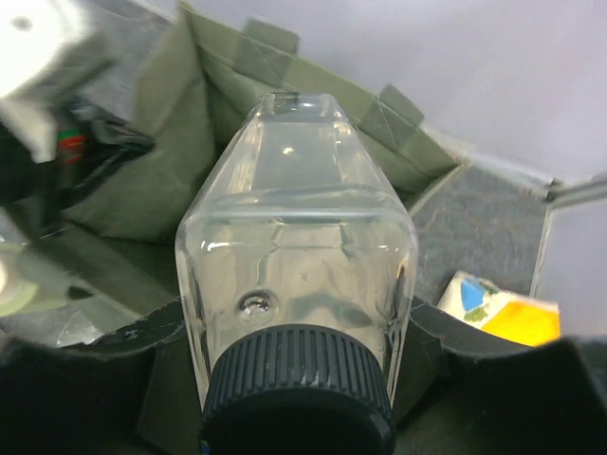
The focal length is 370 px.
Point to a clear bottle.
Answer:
(294, 218)

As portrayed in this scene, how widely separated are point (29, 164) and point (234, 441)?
0.18 metres

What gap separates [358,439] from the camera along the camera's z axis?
61 millimetres

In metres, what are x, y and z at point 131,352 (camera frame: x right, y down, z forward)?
(-0.028, 0.020, 0.060)

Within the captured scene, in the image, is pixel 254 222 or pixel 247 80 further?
pixel 247 80

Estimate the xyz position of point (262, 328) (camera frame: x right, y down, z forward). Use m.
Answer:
(-0.008, 0.018, 0.068)

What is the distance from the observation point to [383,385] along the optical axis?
2.64 inches

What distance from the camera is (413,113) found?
287mm

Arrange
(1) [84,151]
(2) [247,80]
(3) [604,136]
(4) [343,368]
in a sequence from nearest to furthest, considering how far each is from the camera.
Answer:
(4) [343,368]
(1) [84,151]
(2) [247,80]
(3) [604,136]

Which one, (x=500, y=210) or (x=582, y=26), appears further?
(x=500, y=210)

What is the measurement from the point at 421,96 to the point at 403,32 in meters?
0.12

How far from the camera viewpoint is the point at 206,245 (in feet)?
0.23

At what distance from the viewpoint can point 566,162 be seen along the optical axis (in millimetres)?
595

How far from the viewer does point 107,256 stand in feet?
0.94

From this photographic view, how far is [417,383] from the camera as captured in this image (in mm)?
68

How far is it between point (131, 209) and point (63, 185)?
13.6cm

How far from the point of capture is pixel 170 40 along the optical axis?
0.851 feet

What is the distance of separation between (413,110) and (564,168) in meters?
0.48
